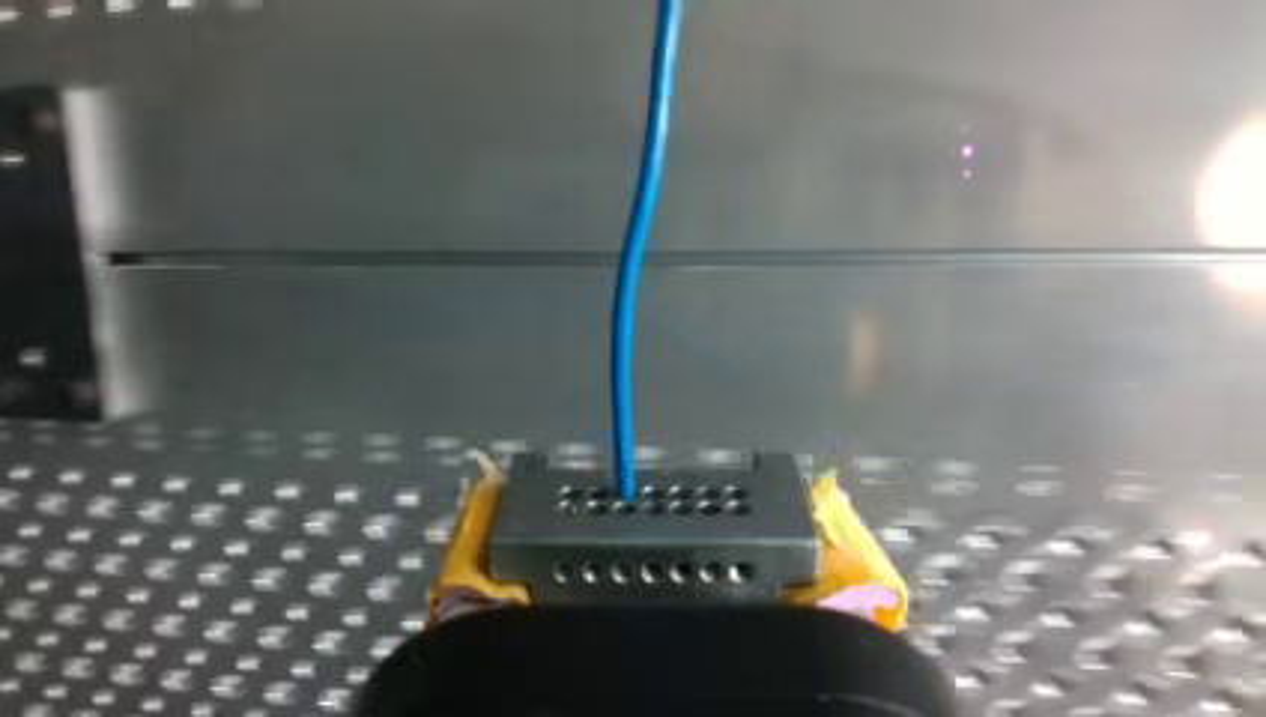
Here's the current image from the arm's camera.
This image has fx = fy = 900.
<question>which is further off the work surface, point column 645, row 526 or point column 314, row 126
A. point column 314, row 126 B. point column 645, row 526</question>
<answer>B.</answer>
